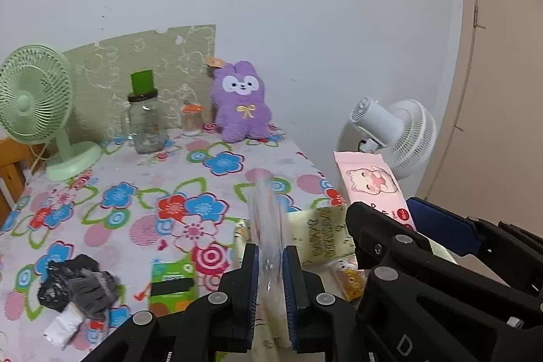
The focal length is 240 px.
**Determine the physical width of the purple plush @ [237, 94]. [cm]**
Just about 12.0 centimeters.

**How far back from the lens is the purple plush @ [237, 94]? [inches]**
Estimated at 21.2 inches.

